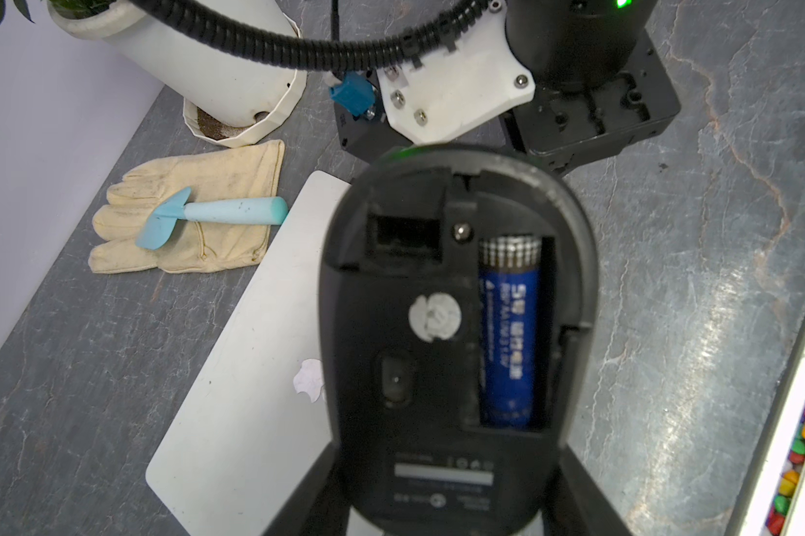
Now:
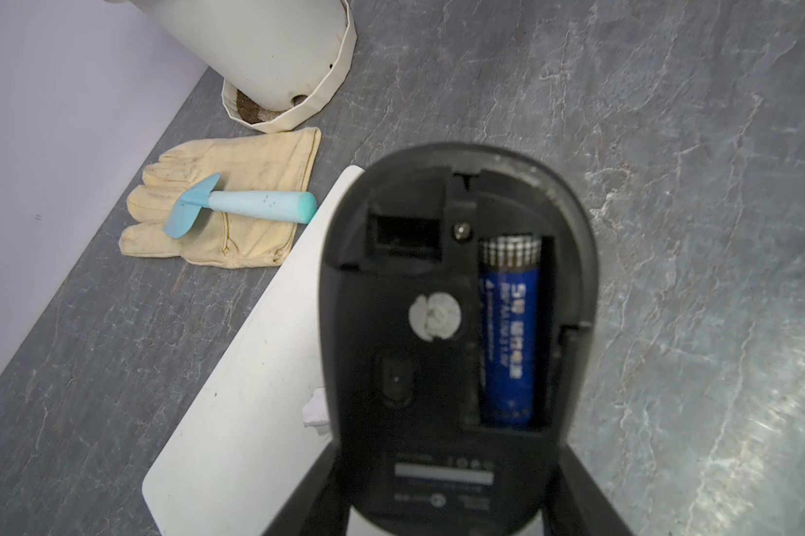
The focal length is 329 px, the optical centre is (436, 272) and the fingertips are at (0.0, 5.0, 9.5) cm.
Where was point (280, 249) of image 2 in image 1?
[257, 249]
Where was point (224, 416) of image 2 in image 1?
[220, 399]
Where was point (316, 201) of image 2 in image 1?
[286, 205]
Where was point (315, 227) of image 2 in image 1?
[289, 227]
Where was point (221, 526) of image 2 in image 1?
[228, 491]
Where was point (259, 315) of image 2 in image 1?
[244, 308]
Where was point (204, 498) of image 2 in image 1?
[209, 473]
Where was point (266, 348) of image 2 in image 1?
[254, 334]
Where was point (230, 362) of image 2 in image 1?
[220, 352]
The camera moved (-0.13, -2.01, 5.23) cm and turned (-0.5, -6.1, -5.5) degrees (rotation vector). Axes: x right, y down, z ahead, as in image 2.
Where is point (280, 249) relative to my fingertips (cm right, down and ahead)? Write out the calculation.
Match in image 1: (257, 249)
Lens distortion: small
With the camera's turn undone = (257, 249) rotated by (0.5, 6.1, 5.5) degrees = (303, 233)
Parallax in x = 303 - 280 = 23 px
Pixels from centre = 303 - 436 = -133 px
Depth = (focal length * move right - pixels from centre * move ahead) / parallax = (329 * (-0.13) - (-133) * 5.23) / 23 = (-42.77 - (-695.59)) / 23 = 652.82 / 23 = 28.4 cm
Right of the camera ~ -13.5 cm
Down from the camera ~ -1.8 cm
Offset = (right, down, depth) - fingertips = (-13.5, -1.8, 28.4) - (0.0, 5.0, 9.5) = (-13.5, -6.8, 18.9) cm
Between the fingers? no
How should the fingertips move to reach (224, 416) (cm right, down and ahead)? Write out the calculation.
Match in image 1: (220, 399)
Lens distortion: small
With the camera's turn undone = (220, 399) rotated by (0.5, 6.1, 5.5) degrees = (257, 370)
Parallax in y = 370 - 416 = -46 px
Pixels from centre = 370 - 272 = 98 px
Depth = (focal length * move down - pixels from centre * move ahead) / parallax = (329 * (-2.01) - 98 * 5.23) / (-46) = (-661.29 - 512.54) / (-46) = -1173.83 / (-46) = 25.5 cm
Right of the camera ~ -16.6 cm
Down from the camera ~ 10.5 cm
Offset = (right, down, depth) - fingertips = (-16.6, 10.5, 25.5) - (0.0, 5.0, 9.5) = (-16.6, 5.5, 16.0) cm
Between the fingers? no
